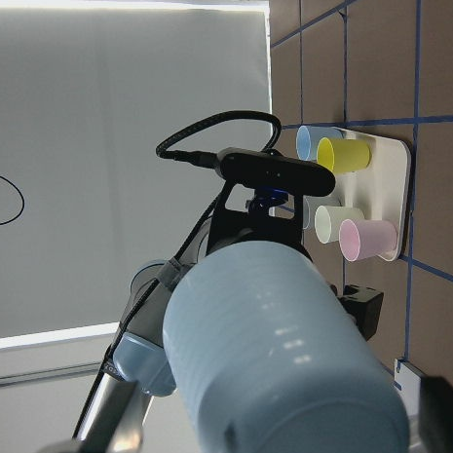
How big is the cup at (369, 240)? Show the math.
True size ≈ 10.5 cm
Edge pixels: (339, 240), (396, 240)
Apparent size = 396 - 339 = 57 px
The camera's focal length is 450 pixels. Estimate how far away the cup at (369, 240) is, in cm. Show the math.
Depth = focal length × true size / apparent size = 450 × 10.5 / 57 = 82.9 cm
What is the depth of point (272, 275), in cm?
19.0
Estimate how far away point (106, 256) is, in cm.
214.8
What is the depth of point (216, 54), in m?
2.105
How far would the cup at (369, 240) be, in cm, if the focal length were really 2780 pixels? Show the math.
Depth = focal length × true size / apparent size = 2780 × 10.5 / 57 = 512.1 cm
